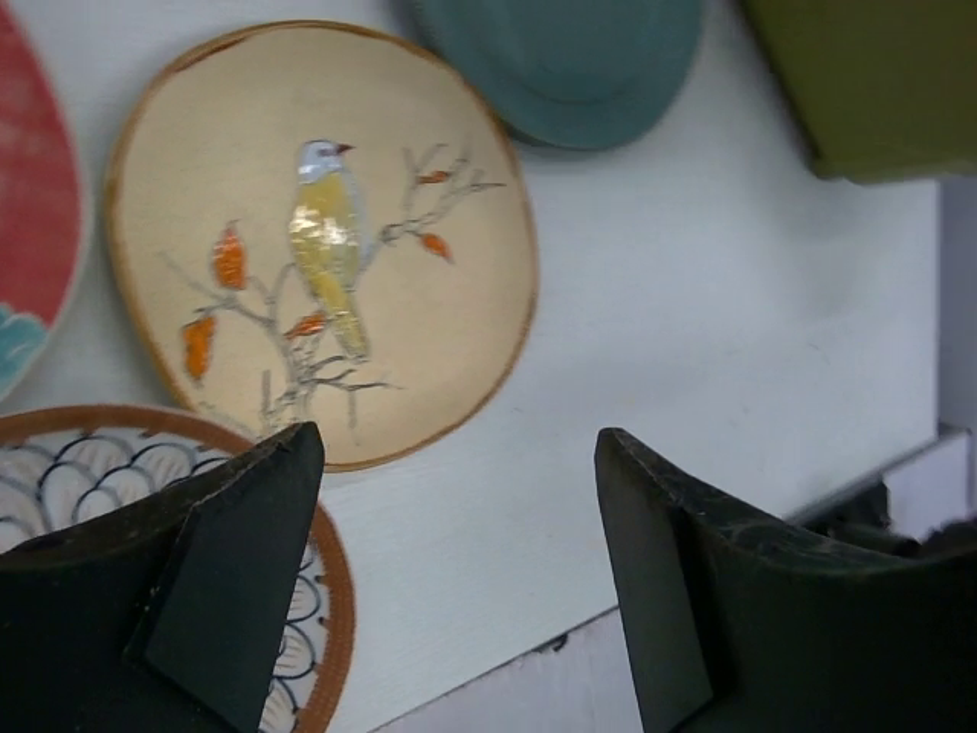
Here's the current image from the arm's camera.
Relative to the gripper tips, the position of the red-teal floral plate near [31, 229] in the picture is higher.
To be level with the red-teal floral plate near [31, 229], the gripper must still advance 9 centimeters.
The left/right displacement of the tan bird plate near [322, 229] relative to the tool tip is 7 centimeters left.
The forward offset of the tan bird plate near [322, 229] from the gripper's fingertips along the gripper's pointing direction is 15 centimeters.
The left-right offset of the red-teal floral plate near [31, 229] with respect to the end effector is 16 centimeters left.
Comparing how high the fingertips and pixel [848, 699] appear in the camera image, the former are higher.
